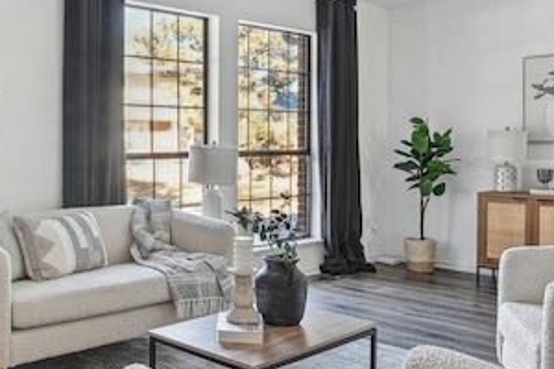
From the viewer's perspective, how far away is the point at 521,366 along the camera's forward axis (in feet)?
9.03

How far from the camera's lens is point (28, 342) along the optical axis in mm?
3363

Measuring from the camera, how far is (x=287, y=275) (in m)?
2.91

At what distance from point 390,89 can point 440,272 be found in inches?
73.5

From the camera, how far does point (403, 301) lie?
5.36 m

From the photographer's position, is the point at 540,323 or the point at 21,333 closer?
the point at 540,323

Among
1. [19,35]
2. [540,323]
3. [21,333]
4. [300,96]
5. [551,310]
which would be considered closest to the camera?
[551,310]

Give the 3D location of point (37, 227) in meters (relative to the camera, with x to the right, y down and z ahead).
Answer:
(-1.25, 0.23, 3.87)

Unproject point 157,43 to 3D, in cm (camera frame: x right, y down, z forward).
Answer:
(-84, -100, 529)

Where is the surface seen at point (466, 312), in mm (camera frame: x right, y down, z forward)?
(1333, 903, 4993)

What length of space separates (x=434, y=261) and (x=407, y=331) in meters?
2.36

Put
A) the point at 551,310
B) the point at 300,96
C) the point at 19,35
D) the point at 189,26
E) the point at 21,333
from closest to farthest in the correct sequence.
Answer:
the point at 551,310 < the point at 21,333 < the point at 19,35 < the point at 189,26 < the point at 300,96

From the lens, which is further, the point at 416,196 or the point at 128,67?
the point at 416,196

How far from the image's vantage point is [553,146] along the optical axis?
19.6 feet

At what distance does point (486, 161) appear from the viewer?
6.42 metres

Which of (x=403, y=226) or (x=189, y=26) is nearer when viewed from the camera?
(x=189, y=26)

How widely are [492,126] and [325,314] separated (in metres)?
3.76

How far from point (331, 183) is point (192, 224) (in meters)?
2.24

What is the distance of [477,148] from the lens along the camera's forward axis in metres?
6.49

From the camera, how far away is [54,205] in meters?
4.59

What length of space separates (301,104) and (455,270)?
6.83 feet

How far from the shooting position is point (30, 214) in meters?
4.09

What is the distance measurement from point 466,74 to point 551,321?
4569 millimetres
